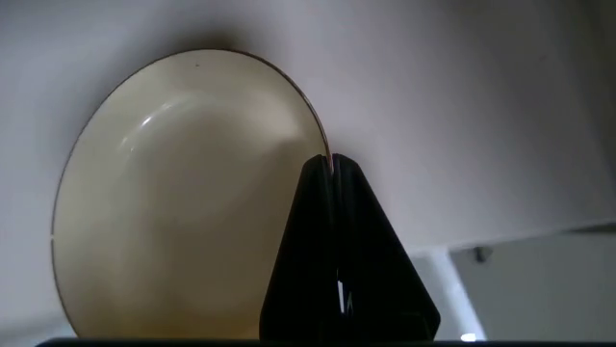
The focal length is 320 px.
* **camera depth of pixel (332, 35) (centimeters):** 21.2
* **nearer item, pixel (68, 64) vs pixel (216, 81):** pixel (216, 81)
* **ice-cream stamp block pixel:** no ice-cream stamp block in this image
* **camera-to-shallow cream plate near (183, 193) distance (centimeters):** 19.8
